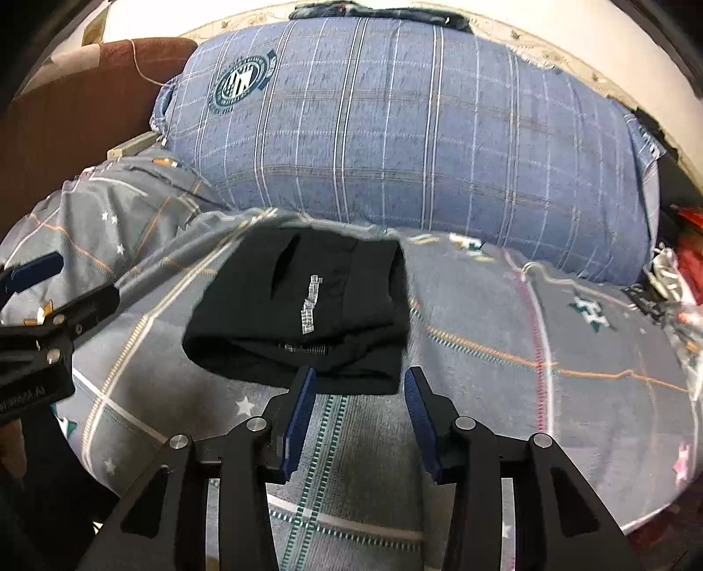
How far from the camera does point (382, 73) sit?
0.351m

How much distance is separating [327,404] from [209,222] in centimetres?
39.5

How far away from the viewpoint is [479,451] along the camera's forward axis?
63 mm

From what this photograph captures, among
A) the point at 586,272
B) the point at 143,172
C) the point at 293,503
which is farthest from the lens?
the point at 586,272

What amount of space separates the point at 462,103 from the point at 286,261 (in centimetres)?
41.9

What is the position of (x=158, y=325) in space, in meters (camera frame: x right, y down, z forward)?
(-0.218, 0.025, 0.237)

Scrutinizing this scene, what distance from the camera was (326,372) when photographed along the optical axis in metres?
0.195

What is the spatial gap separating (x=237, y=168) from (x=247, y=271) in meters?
0.358

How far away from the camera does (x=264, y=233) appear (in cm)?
25.4

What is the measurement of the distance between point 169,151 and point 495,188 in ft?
2.244

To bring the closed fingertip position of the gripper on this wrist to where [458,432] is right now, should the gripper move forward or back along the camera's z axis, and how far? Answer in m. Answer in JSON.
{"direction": "back", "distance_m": 0.058}

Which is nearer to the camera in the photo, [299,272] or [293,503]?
[293,503]

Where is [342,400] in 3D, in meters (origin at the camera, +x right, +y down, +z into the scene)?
(-0.012, 0.076, 0.200)

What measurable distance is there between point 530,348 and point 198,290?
380 millimetres

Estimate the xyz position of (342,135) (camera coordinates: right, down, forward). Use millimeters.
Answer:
(-28, -288, 406)

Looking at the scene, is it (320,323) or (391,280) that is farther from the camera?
(391,280)

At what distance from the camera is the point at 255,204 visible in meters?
0.486

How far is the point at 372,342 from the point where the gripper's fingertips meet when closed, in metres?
0.067

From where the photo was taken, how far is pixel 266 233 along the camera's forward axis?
0.253 m

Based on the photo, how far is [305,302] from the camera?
196 millimetres

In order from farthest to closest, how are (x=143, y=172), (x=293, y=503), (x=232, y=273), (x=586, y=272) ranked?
(x=586, y=272)
(x=143, y=172)
(x=232, y=273)
(x=293, y=503)

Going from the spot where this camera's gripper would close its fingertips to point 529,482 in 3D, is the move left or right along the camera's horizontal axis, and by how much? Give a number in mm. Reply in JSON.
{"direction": "right", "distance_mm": 48}

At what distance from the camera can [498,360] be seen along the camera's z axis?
23.3 centimetres

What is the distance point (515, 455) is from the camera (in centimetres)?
6.4

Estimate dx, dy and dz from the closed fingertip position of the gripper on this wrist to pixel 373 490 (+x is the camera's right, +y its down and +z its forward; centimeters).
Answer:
(0.9, 9.2, 2.3)

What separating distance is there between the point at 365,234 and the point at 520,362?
28.7 cm

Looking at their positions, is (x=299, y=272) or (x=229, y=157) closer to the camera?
(x=299, y=272)
